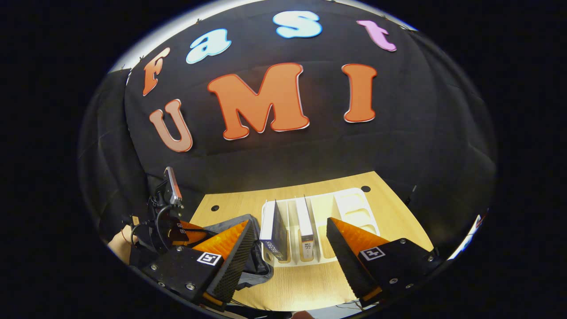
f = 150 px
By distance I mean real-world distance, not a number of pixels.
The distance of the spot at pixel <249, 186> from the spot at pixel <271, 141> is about 35.7 cm.
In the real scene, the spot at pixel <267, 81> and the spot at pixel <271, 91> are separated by 4.9 cm, point to point.
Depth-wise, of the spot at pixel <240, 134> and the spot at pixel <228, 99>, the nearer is the spot at pixel <228, 99>.
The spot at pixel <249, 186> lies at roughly 81.5 cm from the camera.
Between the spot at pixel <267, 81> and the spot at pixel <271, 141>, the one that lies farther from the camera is the spot at pixel <271, 141>.
